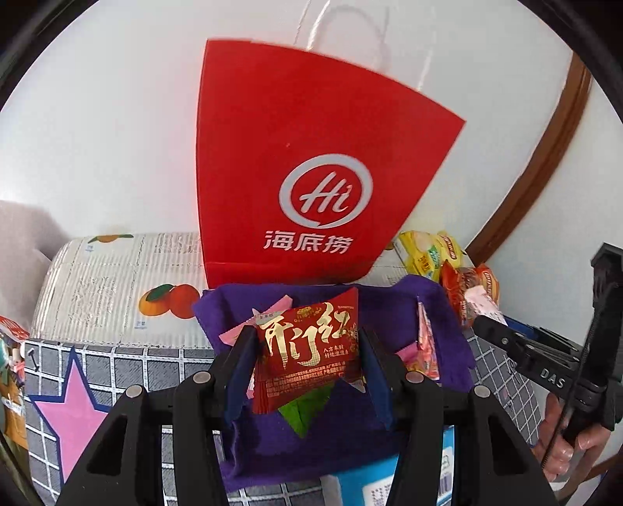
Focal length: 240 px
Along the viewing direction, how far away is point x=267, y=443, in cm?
19.1
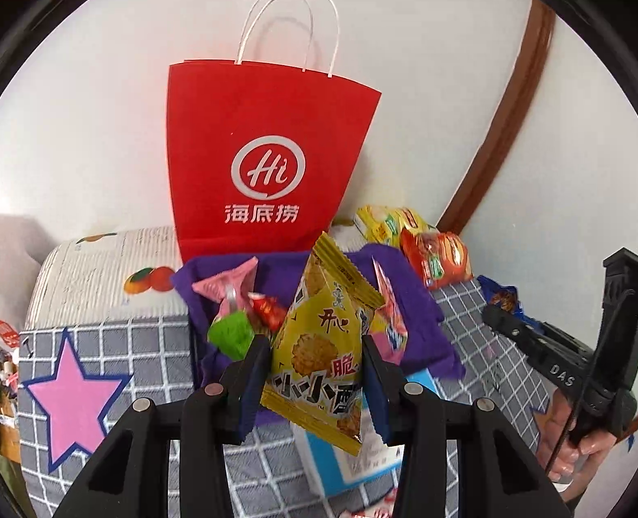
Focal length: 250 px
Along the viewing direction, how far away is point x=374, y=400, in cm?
7.8
